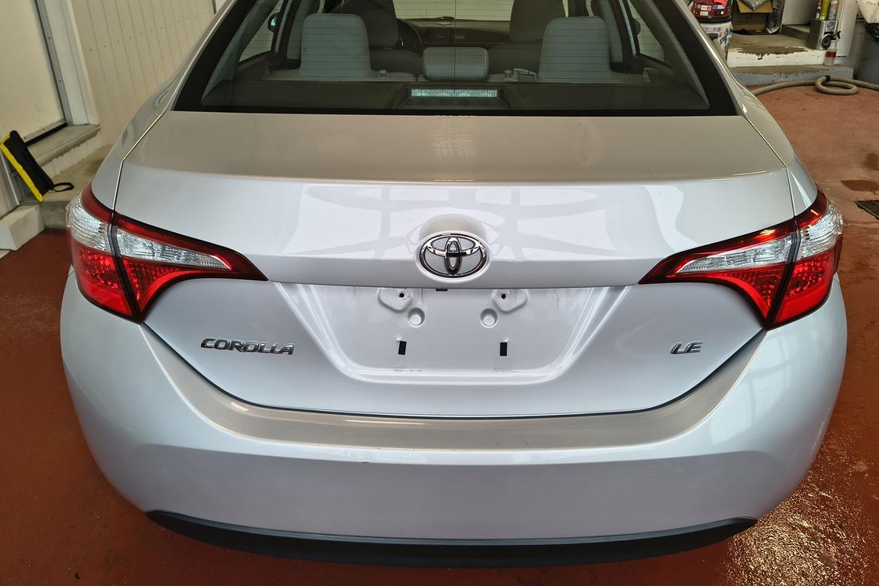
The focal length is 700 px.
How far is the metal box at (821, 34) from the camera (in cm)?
700.5
